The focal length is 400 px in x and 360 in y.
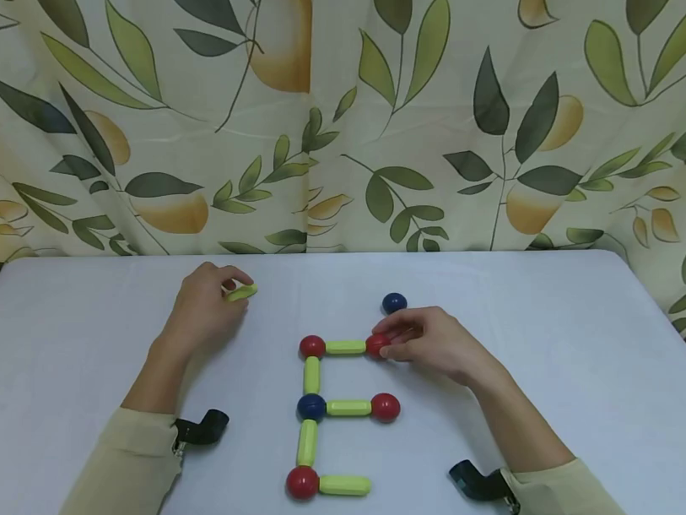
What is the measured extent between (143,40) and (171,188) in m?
0.201

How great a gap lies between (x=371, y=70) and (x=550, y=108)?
0.227 m

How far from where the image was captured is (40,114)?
1.479 ft

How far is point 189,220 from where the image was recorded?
581mm

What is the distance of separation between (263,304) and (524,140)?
1.398 feet

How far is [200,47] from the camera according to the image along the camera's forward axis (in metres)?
0.395

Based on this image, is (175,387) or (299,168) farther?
(299,168)

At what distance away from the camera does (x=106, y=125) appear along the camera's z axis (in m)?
0.446

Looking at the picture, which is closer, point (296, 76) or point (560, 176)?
point (296, 76)

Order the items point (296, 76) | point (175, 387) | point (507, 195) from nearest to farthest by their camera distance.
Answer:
point (175, 387) < point (296, 76) < point (507, 195)

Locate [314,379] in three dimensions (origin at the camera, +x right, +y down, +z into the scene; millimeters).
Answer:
(-35, 165, 487)

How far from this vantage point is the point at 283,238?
25.32 inches

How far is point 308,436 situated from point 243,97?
0.423 meters

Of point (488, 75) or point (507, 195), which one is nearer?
point (488, 75)

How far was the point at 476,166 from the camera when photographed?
1.807 feet

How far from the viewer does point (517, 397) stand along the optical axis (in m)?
0.397

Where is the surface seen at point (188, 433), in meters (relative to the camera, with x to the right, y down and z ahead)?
(-0.164, 0.208, 0.414)

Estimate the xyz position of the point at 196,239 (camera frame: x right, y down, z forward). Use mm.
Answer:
(-231, -31, 620)

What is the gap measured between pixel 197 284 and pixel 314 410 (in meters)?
0.217

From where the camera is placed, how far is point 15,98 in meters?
0.422

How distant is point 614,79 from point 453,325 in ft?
1.115

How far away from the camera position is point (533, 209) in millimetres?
610

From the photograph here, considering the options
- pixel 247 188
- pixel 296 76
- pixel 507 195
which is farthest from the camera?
pixel 507 195
